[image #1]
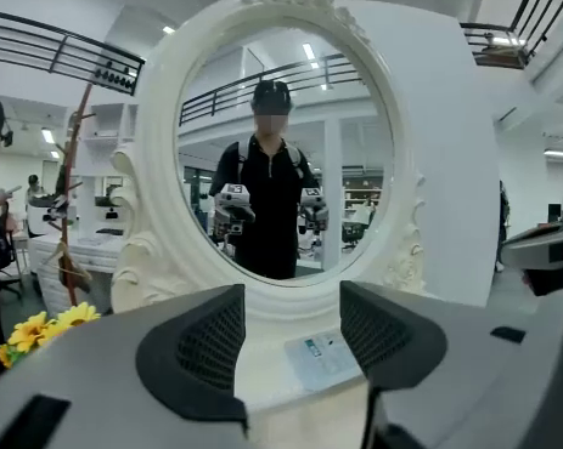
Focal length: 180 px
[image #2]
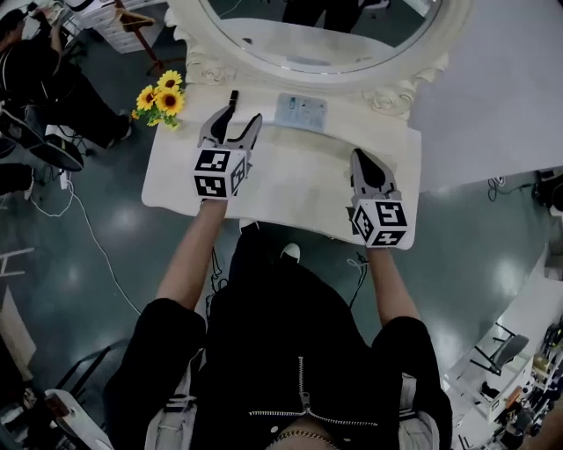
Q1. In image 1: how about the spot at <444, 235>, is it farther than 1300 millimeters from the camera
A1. No.

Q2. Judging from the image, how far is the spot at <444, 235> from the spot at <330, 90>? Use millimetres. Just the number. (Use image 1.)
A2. 3168

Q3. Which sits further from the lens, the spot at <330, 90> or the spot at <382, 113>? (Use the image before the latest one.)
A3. spot at <330, 90>

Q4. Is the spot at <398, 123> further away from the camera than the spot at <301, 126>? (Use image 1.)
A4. No.

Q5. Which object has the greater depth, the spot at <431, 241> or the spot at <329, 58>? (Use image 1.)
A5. spot at <329, 58>

